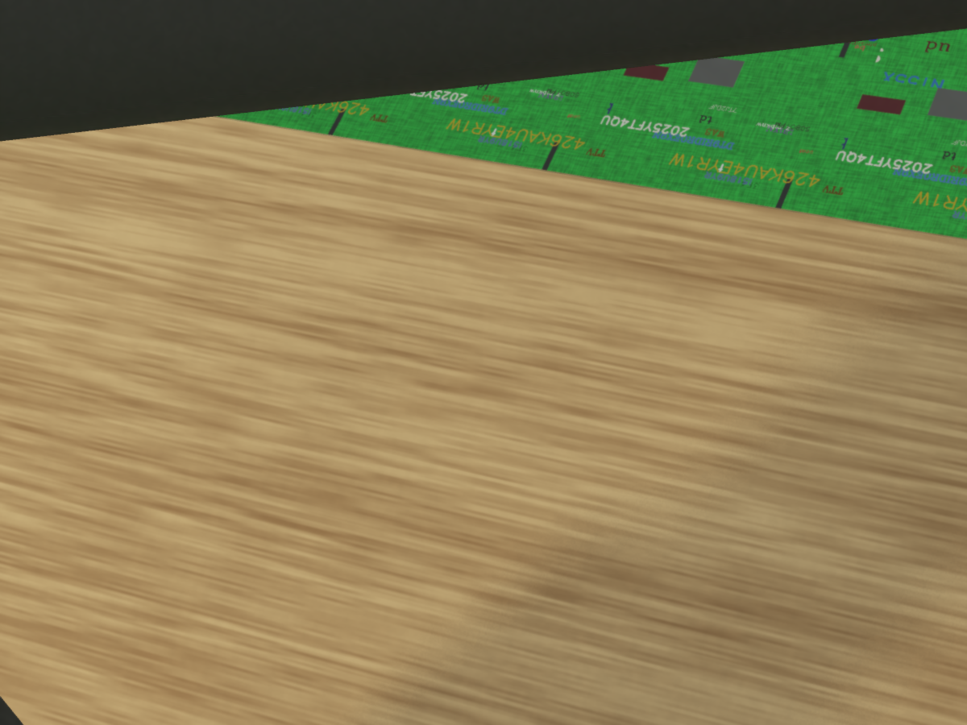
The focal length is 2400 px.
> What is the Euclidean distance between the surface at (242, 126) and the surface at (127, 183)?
roughly 48 mm
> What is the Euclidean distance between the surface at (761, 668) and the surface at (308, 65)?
roughly 412 mm
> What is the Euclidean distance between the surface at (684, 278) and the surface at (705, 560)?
roughly 109 mm
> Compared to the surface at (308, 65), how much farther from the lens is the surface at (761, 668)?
roughly 375 mm
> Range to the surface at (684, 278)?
roughly 801 mm
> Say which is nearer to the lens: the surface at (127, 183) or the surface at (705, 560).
the surface at (705, 560)
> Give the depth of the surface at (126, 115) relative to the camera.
roughly 340 mm
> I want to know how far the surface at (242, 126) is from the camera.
roughly 897 mm
